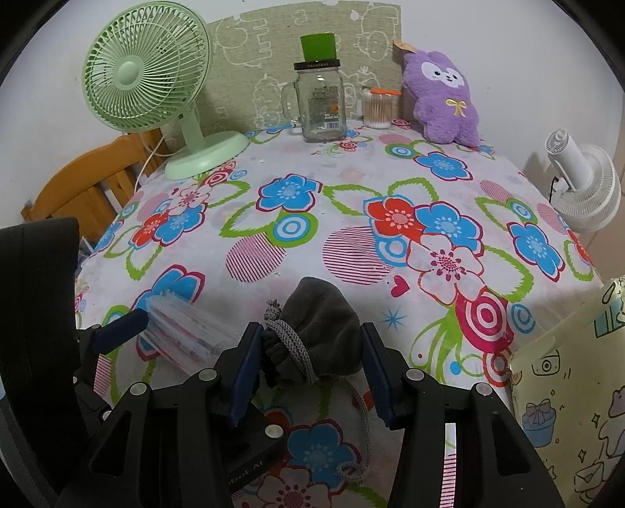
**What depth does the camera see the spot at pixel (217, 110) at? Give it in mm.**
412 mm.

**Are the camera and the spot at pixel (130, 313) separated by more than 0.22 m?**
No.

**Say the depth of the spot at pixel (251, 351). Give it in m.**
0.094 m.

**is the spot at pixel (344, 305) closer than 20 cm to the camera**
Yes.

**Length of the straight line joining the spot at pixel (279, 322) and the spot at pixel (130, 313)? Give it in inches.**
4.9 in.

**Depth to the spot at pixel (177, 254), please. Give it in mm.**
220 mm.

